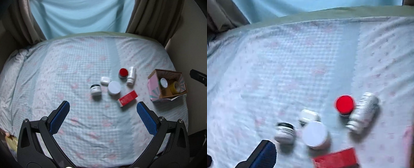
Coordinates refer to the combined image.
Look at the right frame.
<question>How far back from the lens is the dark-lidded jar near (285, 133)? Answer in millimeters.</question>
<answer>about 472 millimeters</answer>
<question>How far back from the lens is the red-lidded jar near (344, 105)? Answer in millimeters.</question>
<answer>about 464 millimeters</answer>
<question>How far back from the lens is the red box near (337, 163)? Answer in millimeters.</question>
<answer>about 386 millimeters</answer>
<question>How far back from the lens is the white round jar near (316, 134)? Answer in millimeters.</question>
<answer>about 444 millimeters</answer>
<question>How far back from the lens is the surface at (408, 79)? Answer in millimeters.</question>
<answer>about 465 millimeters</answer>
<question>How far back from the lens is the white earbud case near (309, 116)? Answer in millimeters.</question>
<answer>about 509 millimeters</answer>
